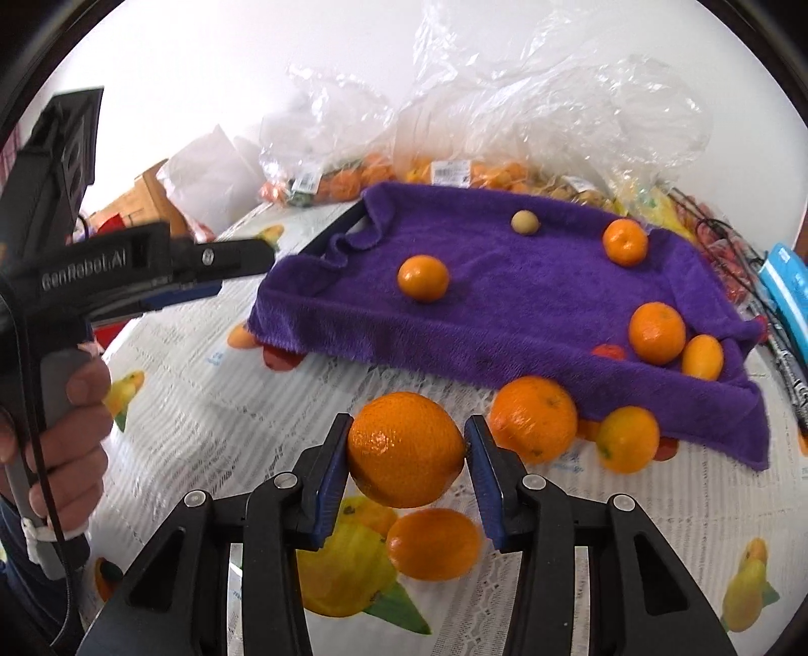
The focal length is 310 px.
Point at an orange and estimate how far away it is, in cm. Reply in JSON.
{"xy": [405, 445], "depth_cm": 9.5}
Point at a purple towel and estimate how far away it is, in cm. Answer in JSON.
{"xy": [525, 306], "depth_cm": 20.6}
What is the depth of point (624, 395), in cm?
12.8
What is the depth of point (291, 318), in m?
0.179
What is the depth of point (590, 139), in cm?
21.4
